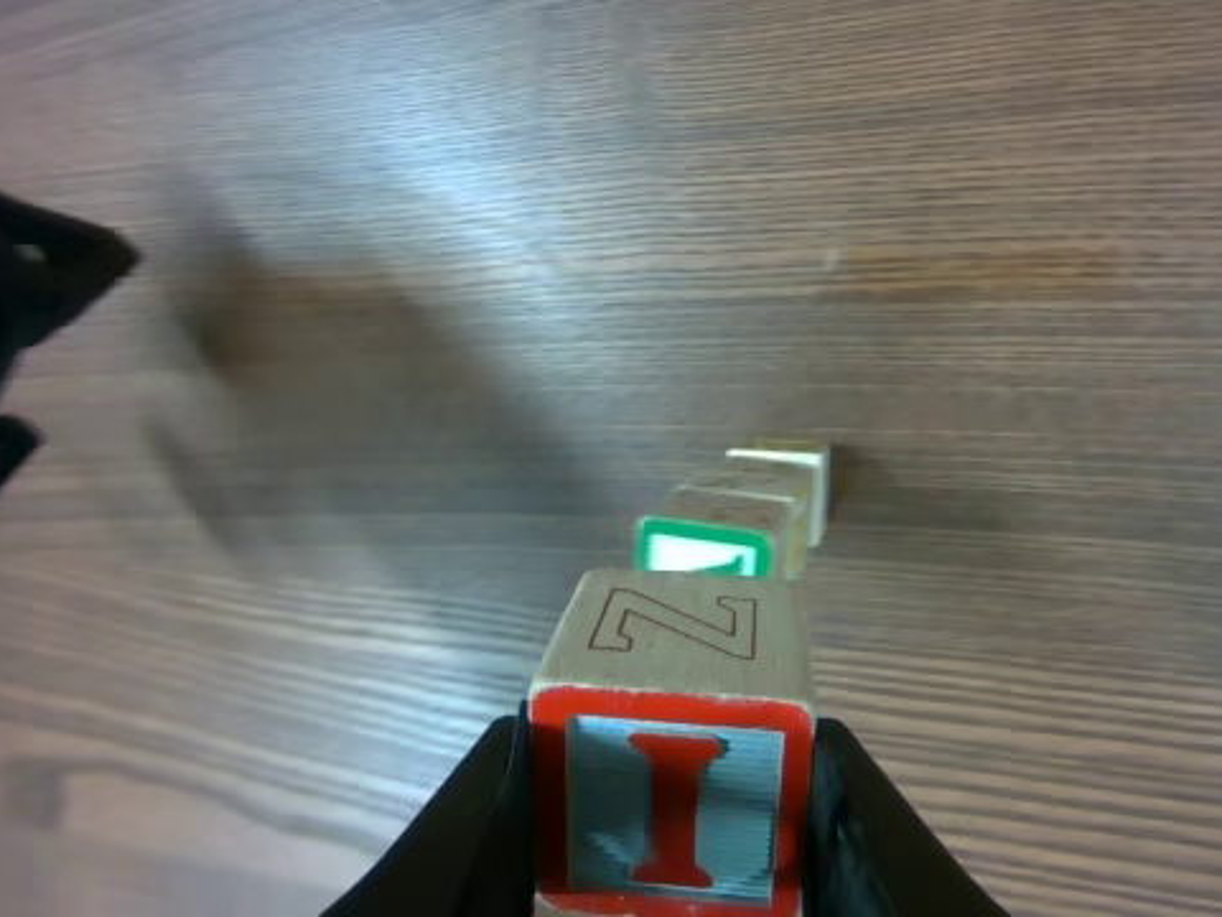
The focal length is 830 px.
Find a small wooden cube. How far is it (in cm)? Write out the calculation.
Location: (670, 701)
Endpoints: (532, 741), (809, 746)
Size in pixels = sqrt((809 - 532)^2 + (746 - 741)^2) = 277 px
Physical size ≈ 2.9 cm
Depth = focal length * physical size / size in pixels = 830 * 2.9 / 277 = 8.7 cm
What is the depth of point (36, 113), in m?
0.359
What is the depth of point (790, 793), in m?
0.087
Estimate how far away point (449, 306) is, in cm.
31.8
